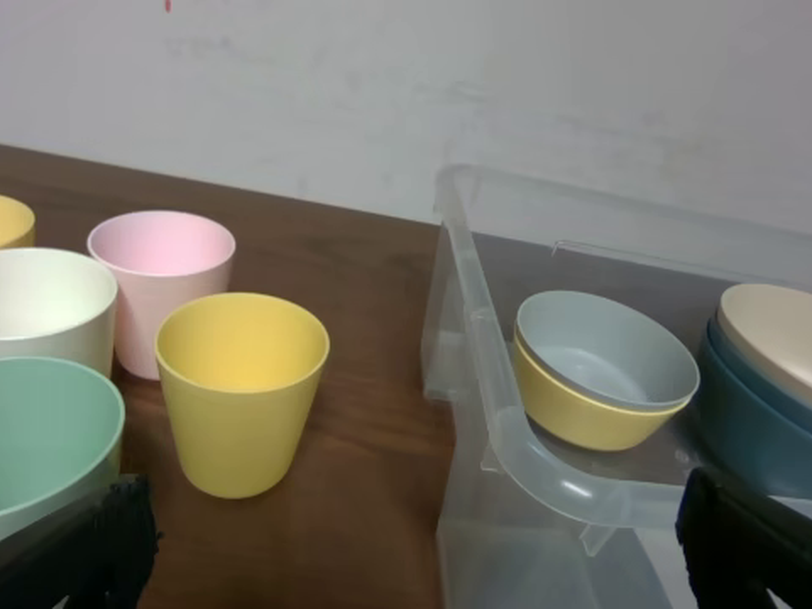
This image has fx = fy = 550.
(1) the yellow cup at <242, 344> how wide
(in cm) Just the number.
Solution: 6.8
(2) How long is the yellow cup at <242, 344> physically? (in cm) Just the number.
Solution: 10.0
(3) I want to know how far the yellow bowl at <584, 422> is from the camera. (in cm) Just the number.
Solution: 32.6
